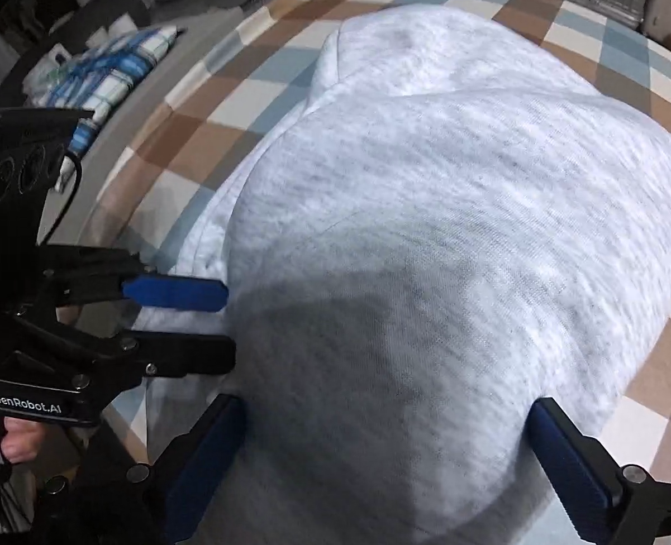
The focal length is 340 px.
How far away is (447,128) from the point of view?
13.1cm

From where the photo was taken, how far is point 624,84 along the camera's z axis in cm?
22.7

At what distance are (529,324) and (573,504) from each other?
61 millimetres

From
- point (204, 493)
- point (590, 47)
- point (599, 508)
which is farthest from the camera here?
point (590, 47)

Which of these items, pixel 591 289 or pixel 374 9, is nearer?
pixel 591 289

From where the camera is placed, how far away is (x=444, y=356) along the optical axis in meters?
0.105

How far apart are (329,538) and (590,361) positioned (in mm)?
120

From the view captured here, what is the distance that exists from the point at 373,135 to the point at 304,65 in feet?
0.712

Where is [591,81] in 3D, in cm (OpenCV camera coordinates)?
(24.6, -20.4, 23.7)

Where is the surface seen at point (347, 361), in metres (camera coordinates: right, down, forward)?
(0.004, 0.031, 0.118)

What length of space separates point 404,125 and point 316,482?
148 millimetres

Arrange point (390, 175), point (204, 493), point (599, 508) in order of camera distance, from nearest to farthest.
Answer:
point (599, 508), point (204, 493), point (390, 175)

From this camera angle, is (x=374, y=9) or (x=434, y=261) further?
(x=374, y=9)

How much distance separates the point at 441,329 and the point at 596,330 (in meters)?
0.061

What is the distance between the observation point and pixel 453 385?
101 millimetres

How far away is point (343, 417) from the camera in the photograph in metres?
0.112

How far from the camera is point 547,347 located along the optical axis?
0.100 metres

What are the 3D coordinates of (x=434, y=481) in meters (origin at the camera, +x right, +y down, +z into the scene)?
(0.031, 0.068, 0.095)

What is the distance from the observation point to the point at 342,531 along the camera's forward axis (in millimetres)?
101

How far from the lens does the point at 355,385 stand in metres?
0.114

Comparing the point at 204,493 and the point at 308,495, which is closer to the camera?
the point at 204,493

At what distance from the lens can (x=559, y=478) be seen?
70mm
